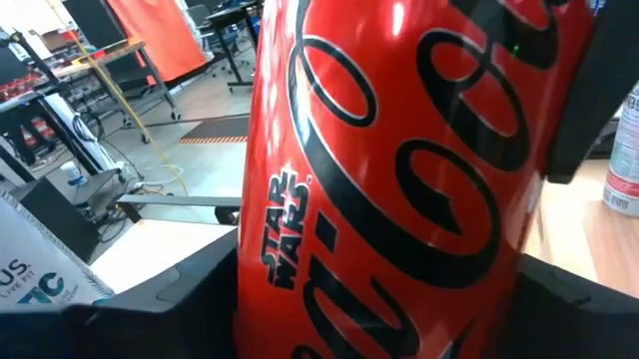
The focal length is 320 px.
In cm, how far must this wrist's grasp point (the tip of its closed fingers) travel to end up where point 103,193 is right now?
332.4

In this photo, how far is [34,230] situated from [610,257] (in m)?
0.460

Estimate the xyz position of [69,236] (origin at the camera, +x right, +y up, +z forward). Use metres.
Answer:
(-1.605, -0.345, 2.030)

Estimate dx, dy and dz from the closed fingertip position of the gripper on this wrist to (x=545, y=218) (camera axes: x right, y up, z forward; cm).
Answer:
(25.2, -2.4, 26.7)

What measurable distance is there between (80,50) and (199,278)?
4.477m

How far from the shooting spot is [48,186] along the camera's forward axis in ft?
6.592

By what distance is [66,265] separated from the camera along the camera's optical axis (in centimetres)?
16.8

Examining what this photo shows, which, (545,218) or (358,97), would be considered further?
(545,218)

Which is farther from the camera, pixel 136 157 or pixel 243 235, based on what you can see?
pixel 136 157

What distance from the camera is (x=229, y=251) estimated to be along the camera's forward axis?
0.269 feet

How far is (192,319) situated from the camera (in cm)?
6.4

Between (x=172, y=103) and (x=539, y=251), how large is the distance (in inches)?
171.73

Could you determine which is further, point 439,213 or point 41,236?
point 41,236

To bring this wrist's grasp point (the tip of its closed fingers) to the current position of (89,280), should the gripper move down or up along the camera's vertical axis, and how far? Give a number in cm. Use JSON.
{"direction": "down", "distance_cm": 3.6}

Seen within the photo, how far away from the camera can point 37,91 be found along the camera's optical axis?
2.430 meters

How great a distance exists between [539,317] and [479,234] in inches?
1.00

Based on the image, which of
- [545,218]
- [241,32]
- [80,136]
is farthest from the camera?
[241,32]

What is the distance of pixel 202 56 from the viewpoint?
4836mm

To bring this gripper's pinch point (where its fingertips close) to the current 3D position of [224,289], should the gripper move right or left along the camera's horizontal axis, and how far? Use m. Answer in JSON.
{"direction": "left", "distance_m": 0.034}

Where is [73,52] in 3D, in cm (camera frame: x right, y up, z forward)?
(-271.3, 142.0, 348.3)

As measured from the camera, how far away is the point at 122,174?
300.5 cm

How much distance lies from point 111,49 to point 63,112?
4.032 ft

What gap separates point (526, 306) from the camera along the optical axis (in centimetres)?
6.9

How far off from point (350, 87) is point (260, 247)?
3.7 centimetres

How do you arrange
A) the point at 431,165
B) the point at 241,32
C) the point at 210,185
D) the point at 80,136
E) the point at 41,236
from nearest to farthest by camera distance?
the point at 431,165, the point at 41,236, the point at 210,185, the point at 80,136, the point at 241,32

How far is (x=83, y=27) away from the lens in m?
3.497

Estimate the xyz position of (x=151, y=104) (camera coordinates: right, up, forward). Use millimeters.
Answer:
(-2253, 1032, 4231)
